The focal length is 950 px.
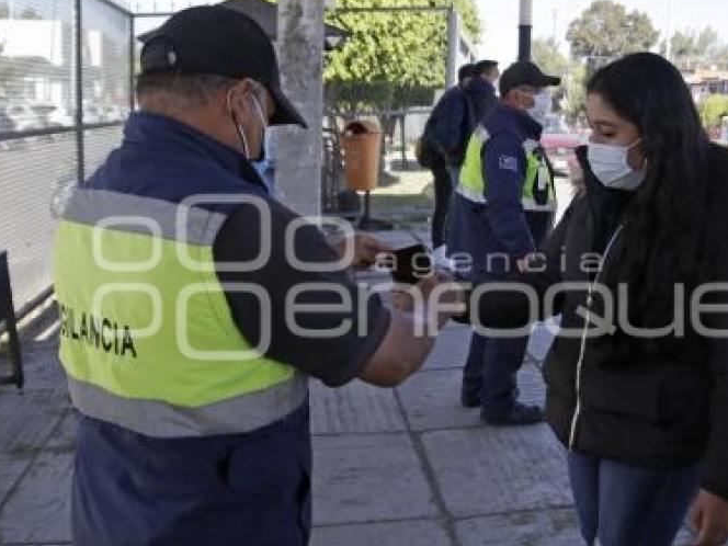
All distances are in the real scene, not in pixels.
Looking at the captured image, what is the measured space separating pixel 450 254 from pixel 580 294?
2.56 meters

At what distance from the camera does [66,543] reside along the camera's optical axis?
3807 millimetres

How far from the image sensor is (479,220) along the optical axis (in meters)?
5.10

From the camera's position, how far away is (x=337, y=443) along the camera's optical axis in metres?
4.87

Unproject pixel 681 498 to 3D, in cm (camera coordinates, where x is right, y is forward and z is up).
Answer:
(80, 235, -57)

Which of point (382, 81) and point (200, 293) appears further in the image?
point (382, 81)

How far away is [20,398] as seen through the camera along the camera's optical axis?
5.59 m

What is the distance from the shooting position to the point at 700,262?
7.10ft

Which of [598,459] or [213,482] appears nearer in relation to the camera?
[213,482]

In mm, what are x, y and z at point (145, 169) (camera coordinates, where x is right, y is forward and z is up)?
(-394, 1727, 187)

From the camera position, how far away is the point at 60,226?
6.18 ft

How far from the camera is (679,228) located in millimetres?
2162

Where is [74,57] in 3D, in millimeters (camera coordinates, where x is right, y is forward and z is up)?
(-2582, 8564, 1920)

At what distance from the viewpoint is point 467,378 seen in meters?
5.38

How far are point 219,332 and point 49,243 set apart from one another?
22.6ft

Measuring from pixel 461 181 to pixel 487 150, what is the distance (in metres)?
0.42

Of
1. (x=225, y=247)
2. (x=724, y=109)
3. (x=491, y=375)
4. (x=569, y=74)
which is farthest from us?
(x=569, y=74)

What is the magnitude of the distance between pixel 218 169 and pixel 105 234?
0.78ft

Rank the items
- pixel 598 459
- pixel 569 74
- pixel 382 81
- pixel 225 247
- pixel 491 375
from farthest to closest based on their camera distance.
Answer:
pixel 569 74 → pixel 382 81 → pixel 491 375 → pixel 598 459 → pixel 225 247

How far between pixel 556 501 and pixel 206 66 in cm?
298

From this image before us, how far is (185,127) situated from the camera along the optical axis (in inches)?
68.5

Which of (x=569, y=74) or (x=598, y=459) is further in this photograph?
(x=569, y=74)

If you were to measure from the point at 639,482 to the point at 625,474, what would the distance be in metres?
0.04
